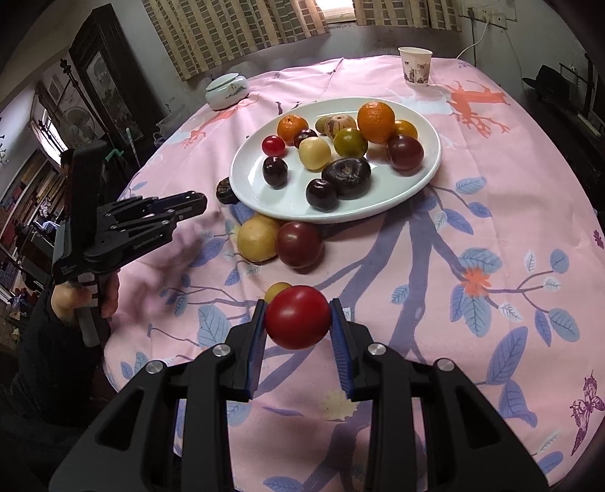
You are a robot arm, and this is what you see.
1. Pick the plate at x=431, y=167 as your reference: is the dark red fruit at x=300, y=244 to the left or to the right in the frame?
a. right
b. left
b.
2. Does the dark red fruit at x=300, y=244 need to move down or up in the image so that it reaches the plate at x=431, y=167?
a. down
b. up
b.
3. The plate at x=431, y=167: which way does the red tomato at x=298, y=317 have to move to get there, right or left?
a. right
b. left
a.
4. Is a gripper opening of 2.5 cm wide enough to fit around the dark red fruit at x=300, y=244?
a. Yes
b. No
b.
